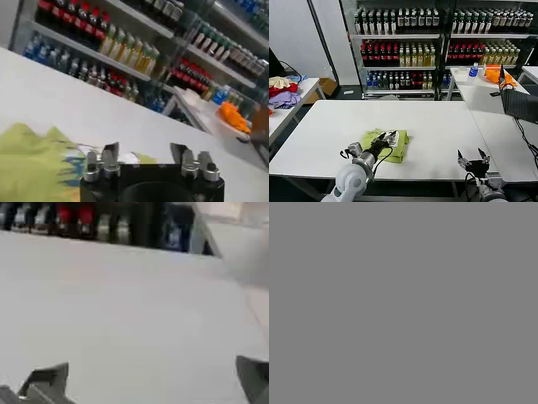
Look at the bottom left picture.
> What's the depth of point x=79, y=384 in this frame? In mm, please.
391 millimetres
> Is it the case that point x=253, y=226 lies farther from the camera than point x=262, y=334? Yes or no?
yes
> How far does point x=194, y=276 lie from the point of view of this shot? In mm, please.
650 millimetres
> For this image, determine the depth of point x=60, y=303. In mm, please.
522 millimetres
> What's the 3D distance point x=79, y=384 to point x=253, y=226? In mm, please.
690 millimetres
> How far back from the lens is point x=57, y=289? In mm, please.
553 millimetres
